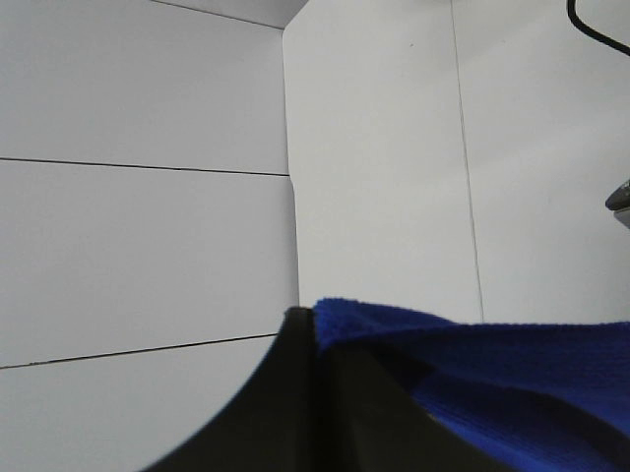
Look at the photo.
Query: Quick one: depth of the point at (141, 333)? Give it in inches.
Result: ~38.0 in
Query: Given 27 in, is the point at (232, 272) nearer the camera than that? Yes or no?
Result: no
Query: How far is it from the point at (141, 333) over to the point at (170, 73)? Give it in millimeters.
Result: ~550 mm
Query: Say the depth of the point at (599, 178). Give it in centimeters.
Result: ~55.8 cm
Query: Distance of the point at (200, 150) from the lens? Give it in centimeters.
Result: ~106.6 cm
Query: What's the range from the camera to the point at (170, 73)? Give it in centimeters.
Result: ~105.6 cm
